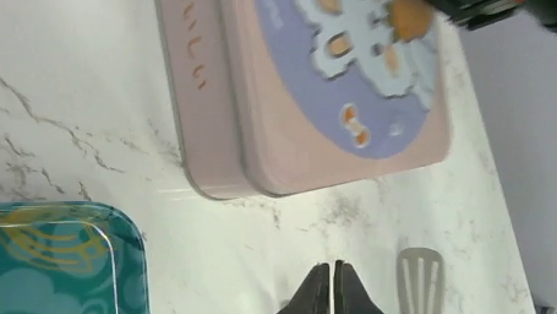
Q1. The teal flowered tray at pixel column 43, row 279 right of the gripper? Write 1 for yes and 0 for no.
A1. 0

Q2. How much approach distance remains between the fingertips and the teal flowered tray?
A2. 0.8 inches.

